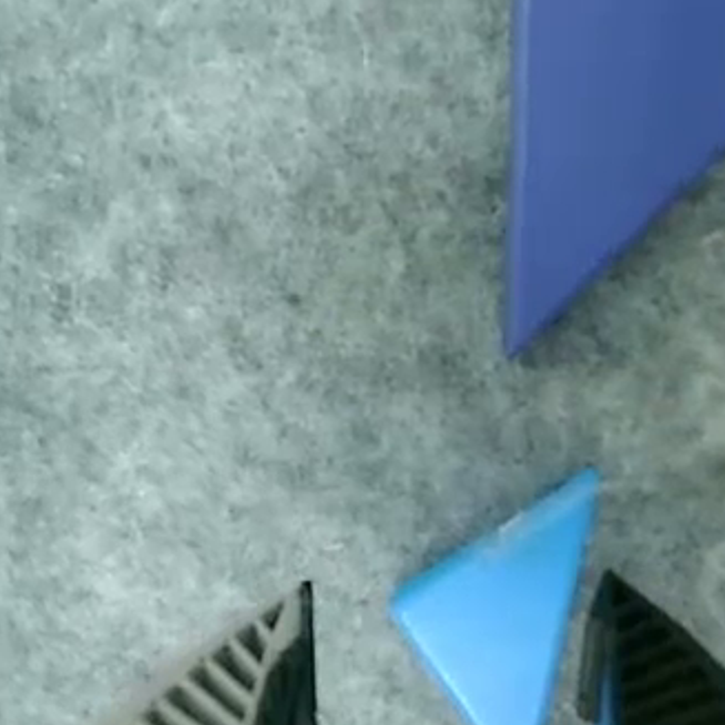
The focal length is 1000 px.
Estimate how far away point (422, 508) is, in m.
0.145
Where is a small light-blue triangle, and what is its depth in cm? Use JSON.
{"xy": [504, 619], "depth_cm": 14.0}
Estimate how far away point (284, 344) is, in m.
0.140
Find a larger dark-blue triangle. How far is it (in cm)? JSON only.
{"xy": [646, 100], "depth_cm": 12.4}
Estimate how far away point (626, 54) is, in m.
0.123
